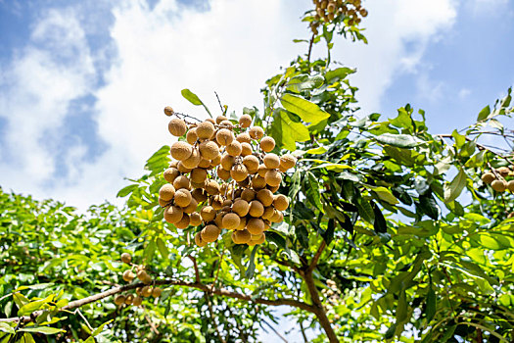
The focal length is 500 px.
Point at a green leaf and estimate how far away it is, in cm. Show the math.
Pixel: (303, 109)
Endpoints: (280, 98), (326, 118)
Size in pixels = √((326 − 280)² + (118 − 98)²) = 50 px
Physical size ≈ 7.0 cm
Depth = focal length × physical size / size in pixels = 500 × 7.0 / 50 = 70.0 cm
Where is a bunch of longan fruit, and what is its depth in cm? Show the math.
Pixel: (223, 179)
Endpoints: (165, 108), (264, 240)
Size in pixels = √((264 − 165)² + (240 − 108)²) = 165 px
Physical size ≈ 20.4 cm
Depth = focal length × physical size / size in pixels = 500 × 20.4 / 165 = 61.8 cm
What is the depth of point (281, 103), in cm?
71.0
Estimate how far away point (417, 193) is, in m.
0.885
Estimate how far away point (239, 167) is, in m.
0.598
